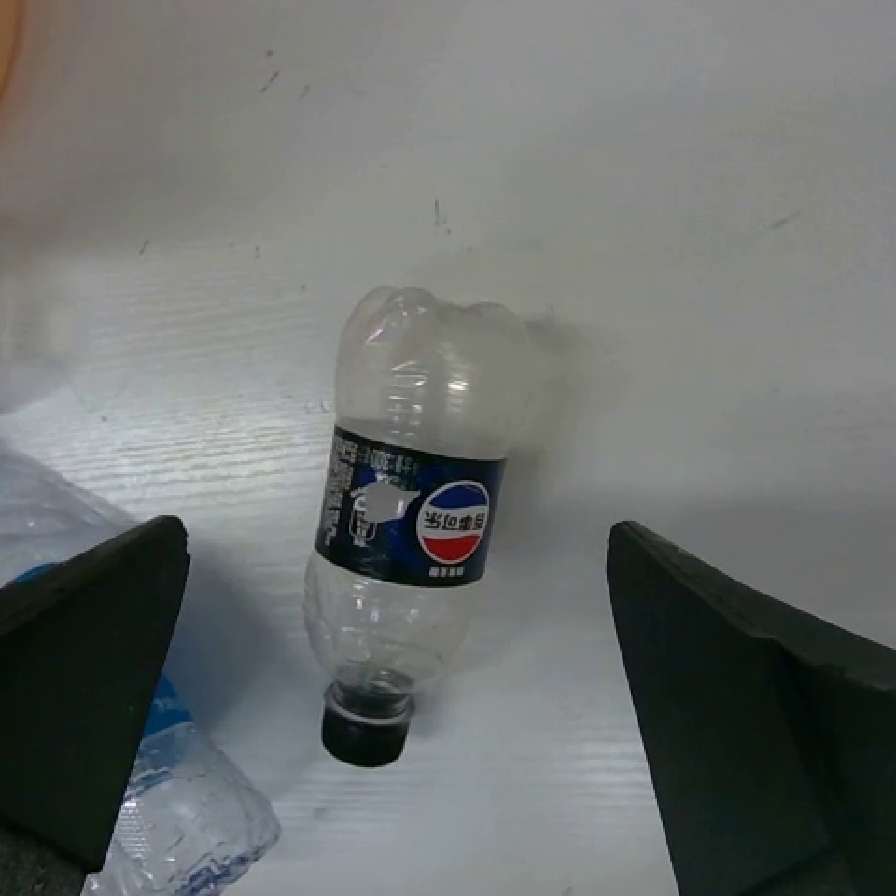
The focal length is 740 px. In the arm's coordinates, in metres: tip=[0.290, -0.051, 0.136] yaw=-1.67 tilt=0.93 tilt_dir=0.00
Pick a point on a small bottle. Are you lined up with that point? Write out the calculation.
Small bottle: at (432, 381)
Going straight down, the gripper lands at: (433, 518)
Error right in the picture ≈ 0.000 m
Error up in the picture ≈ 0.040 m
Picture right, in the arm's axes = (cos(yaw), sin(yaw)) = (cos(-1.67), sin(-1.67)) = (-0.099, -0.995)
Picture up, in the arm's axes = (-sin(yaw), cos(yaw)) = (0.995, -0.099)
Move = error right × picture right + error up × picture up = 0.000 × (-0.099, -0.995) + 0.040 × (0.995, -0.099) = (0.040, -0.004) m
New position = tip + move = (0.290, -0.051) + (0.040, -0.004) = (0.330, -0.055) m
Distance to move = √(0.040² + (-0.004)²) = 0.040 m
Lined up (within 0.02 m)? 0.040 ≥ 0.02, so no
